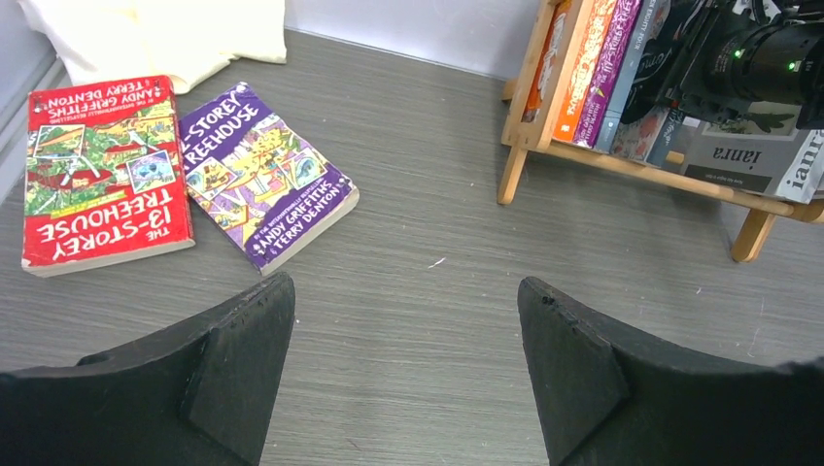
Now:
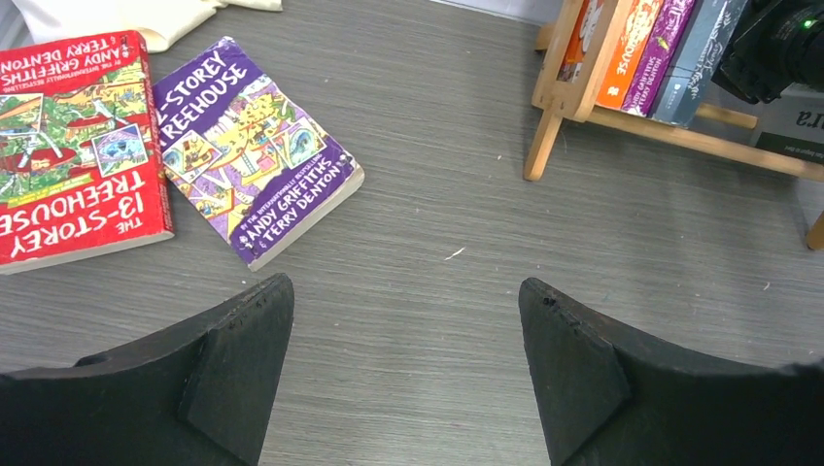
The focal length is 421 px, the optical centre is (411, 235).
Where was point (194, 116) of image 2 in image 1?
[213, 145]
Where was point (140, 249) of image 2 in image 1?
[163, 256]
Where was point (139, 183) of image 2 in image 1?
[167, 198]
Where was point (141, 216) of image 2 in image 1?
[168, 226]
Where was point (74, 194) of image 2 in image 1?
[109, 207]
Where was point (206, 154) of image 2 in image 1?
[223, 177]
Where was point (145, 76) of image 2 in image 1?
[173, 112]
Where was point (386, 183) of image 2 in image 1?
[377, 205]
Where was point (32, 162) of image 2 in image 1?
[73, 181]
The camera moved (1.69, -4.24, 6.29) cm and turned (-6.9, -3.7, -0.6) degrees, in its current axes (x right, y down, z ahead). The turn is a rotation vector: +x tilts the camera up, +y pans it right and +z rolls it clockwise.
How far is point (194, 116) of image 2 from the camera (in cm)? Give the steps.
Match in image 1: (213, 145)
Lens distortion: small
Corrected for the turn = (213, 145) rotated by (6.9, 3.7, 0.6) degrees = (241, 92)
Parallax in x = 241 - 194 = 47 px
Pixels from centre = 241 - 411 = -170 px
Depth = (focal length × move right - pixels from centre × move ahead) / parallax = (421 × 1.69 - (-170) × 6.29) / 47 = (711.49 - (-1069.3)) / 47 = 1780.79 / 47 = 37.9 cm
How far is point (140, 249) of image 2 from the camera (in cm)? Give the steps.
Match in image 1: (163, 256)
Lens distortion: small
Corrected for the turn = (163, 256) rotated by (6.9, 3.7, 0.6) degrees = (198, 203)
Parallax in x = 198 - 140 = 58 px
Pixels from centre = 198 - 411 = -213 px
Depth = (focal length × move right - pixels from centre × move ahead) / parallax = (421 × 1.69 - (-213) × 6.29) / 58 = (711.49 - (-1339.77)) / 58 = 2051.26 / 58 = 35.4 cm
